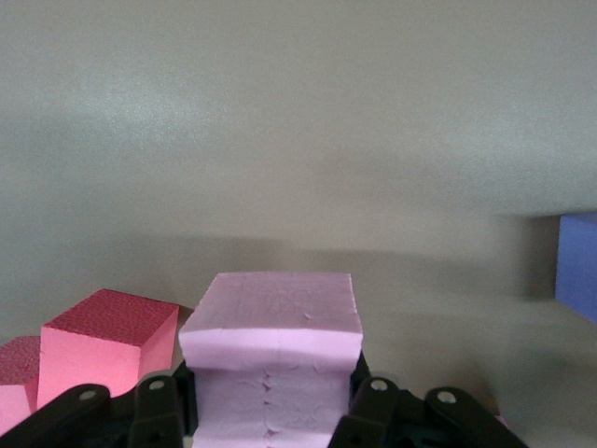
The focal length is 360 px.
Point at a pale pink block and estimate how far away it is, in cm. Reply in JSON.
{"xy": [256, 319], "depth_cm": 12.7}
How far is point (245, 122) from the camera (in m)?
0.234
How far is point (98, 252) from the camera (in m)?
0.258
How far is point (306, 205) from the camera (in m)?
0.244
